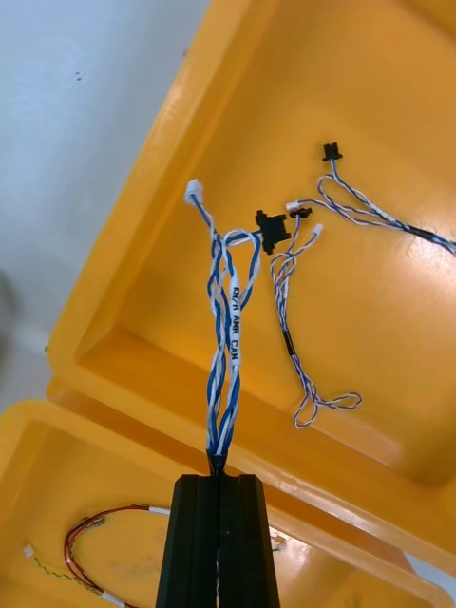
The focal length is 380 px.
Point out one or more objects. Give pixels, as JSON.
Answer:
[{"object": "twisted cable", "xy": [229, 332]}]

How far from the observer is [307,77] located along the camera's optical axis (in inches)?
8.97

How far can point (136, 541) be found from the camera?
329mm

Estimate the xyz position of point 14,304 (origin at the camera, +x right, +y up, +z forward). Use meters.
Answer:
(-0.152, -0.001, 0.276)

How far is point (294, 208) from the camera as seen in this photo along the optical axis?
24.6cm

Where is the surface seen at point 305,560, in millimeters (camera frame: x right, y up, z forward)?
(77, -231, 333)

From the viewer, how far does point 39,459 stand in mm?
309

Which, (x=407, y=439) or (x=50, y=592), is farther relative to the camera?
(x=50, y=592)

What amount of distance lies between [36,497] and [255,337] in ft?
0.78

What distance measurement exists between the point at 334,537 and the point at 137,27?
346 millimetres

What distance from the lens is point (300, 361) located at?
279 mm

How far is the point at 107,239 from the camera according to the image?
0.19 m

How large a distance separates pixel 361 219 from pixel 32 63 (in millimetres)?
231

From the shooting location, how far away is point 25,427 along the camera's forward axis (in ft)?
0.74

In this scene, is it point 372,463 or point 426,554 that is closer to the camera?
point 426,554

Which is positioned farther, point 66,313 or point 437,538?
point 437,538

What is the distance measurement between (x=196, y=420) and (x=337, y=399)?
11.8cm

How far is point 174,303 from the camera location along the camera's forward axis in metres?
0.27
